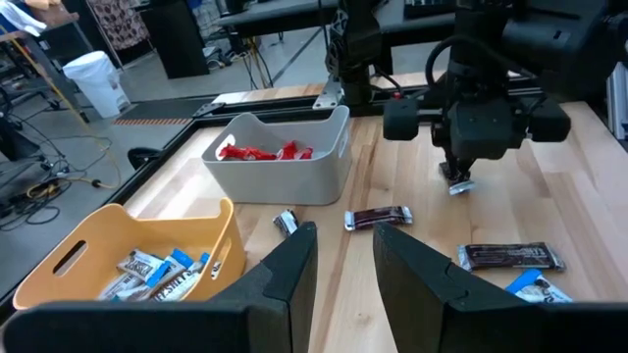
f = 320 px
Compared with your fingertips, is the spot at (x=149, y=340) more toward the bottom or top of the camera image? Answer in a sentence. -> The spot at (x=149, y=340) is nearer the bottom of the camera image than the fingertips.
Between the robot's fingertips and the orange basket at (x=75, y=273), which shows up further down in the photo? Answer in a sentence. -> The orange basket at (x=75, y=273) is further down in the photo.
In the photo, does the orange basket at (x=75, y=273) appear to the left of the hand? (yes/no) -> Yes.
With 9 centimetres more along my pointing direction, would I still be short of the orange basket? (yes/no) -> Yes.
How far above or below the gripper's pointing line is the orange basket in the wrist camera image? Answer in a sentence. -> That's 16.9 centimetres down, gripper frame.
